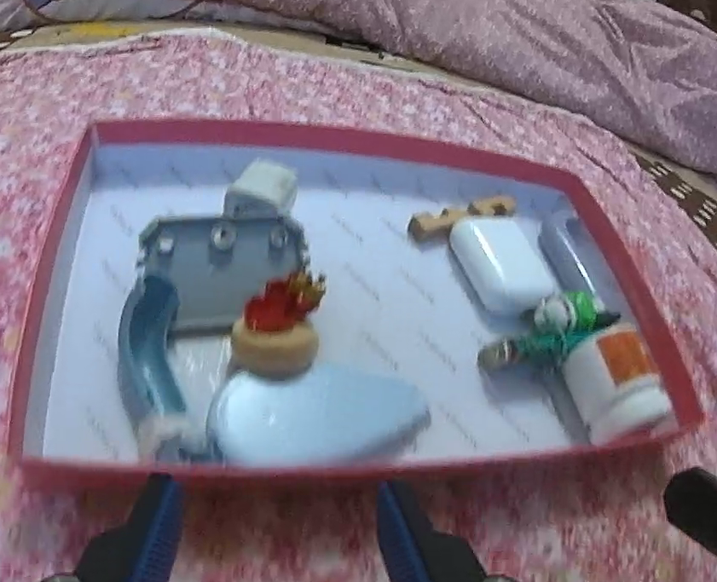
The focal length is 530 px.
estimated depth of the red-rimmed box at (55, 248) (centimetres): 17.7
distance from camera to the orange label at (615, 377) (centimetres): 19.4
point-to-point distance the wooden strip at (430, 226)–the grey bracket at (222, 264) (centimetres): 10.8
camera depth of the white earbud case at (499, 267) (centimetres): 23.7
the wooden strip at (430, 226)-pixel (544, 556) closer to camera: pixel (544, 556)
